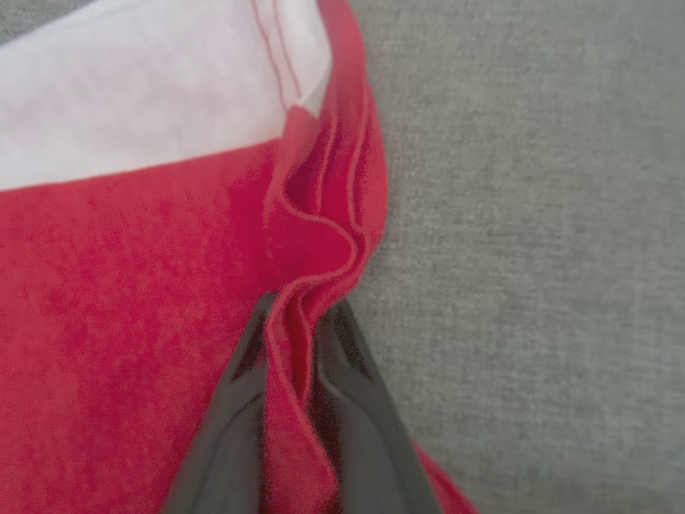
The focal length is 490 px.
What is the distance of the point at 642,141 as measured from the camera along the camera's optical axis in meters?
0.10

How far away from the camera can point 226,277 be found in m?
0.09

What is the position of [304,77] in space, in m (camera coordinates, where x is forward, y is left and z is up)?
(0.102, 0.008, 0.038)

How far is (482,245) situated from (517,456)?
0.04 meters

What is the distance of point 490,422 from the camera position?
9.8cm

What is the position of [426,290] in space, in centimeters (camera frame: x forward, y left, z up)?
(10.0, -1.6, -0.6)

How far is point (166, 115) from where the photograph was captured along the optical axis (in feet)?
0.34

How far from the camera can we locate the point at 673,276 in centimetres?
10.2

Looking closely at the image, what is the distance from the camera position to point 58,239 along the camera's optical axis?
0.321ft

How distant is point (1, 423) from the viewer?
0.09m

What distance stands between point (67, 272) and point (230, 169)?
1.56 inches

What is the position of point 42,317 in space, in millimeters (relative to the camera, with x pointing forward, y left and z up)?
(95, 60, -12)

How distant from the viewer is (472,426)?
9.8cm

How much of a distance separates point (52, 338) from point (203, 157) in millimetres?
47

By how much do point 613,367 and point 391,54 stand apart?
7.7 centimetres

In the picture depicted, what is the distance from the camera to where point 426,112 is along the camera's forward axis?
0.10m

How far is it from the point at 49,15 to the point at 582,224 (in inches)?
5.08
